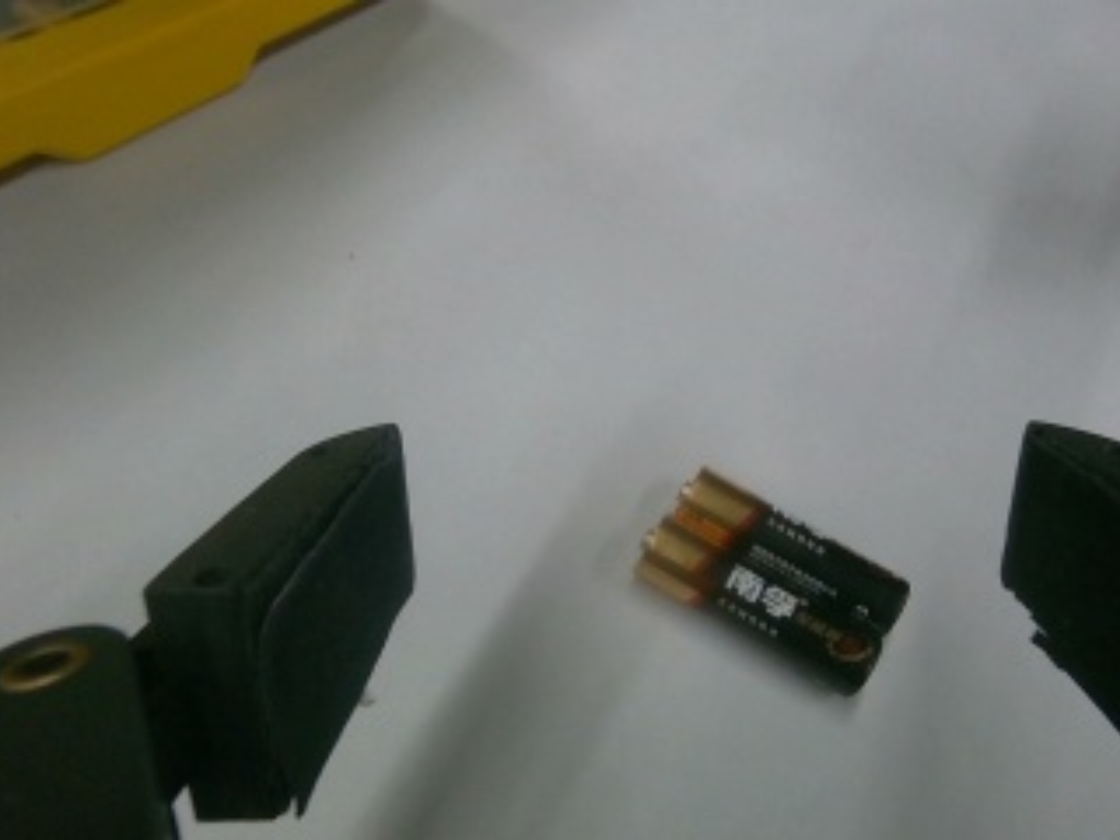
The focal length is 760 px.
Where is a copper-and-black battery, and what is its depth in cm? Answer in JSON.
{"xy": [740, 561], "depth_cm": 15.0}
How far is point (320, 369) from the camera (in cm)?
17.0
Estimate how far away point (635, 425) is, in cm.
17.7
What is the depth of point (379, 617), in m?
0.086
